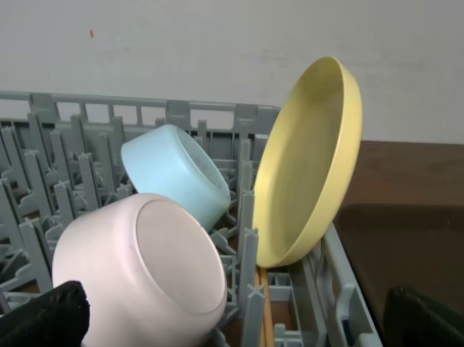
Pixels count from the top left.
Left/right offset of the yellow plate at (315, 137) with respect to the end effector? Round it.
8 cm right
How far ahead of your fingertips is the yellow plate, counting only the way the gripper faces? Round it.
22 cm
